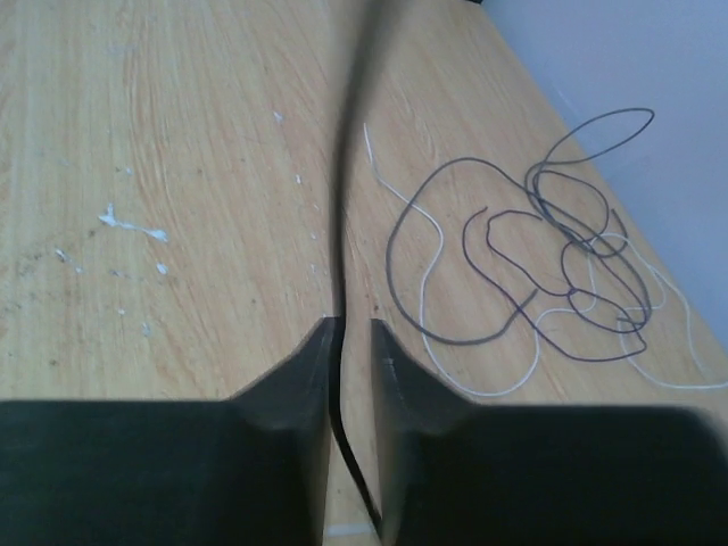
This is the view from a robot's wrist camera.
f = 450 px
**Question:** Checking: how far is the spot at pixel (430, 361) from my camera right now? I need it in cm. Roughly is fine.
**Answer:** 30 cm

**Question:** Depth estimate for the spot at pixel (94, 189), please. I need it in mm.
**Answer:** 268 mm

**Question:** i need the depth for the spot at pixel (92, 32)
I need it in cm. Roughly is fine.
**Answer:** 33 cm

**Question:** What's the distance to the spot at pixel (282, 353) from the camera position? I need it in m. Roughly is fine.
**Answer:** 0.26 m

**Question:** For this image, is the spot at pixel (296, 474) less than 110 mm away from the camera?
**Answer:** yes

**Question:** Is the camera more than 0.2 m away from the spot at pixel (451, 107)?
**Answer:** yes

